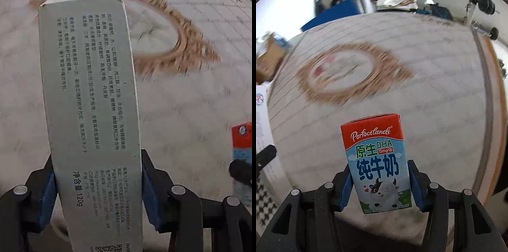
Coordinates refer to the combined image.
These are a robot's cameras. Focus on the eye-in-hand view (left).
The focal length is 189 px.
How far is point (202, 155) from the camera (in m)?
0.276
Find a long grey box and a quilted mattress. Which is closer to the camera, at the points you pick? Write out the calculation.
Long grey box: at (90, 116), depth ≈ 9.6 cm
Quilted mattress: at (190, 85), depth ≈ 31.5 cm
Depths: 9.6 < 31.5
Answer: long grey box
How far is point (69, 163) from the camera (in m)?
0.096
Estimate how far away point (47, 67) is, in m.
0.095
